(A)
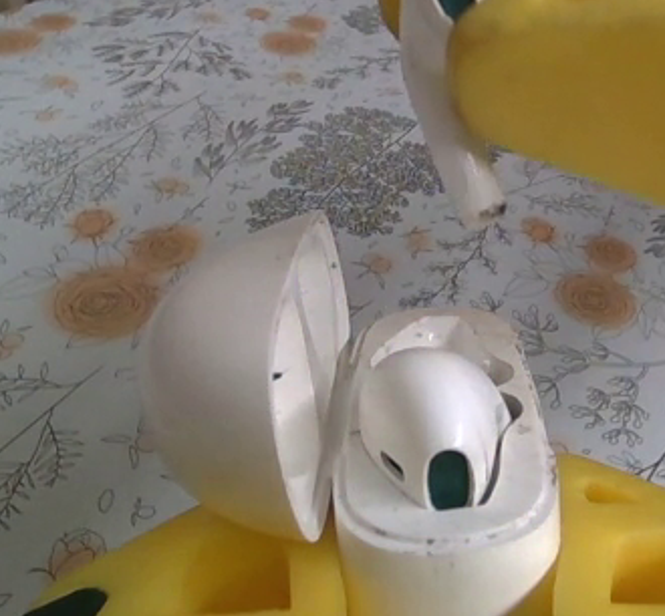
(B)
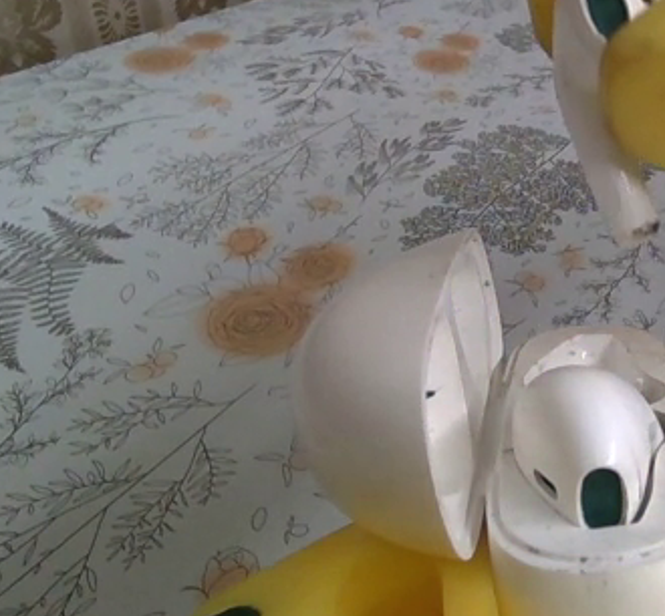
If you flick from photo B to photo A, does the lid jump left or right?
Left.
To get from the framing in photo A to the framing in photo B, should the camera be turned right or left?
Left.
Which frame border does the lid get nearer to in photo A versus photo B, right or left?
Left.
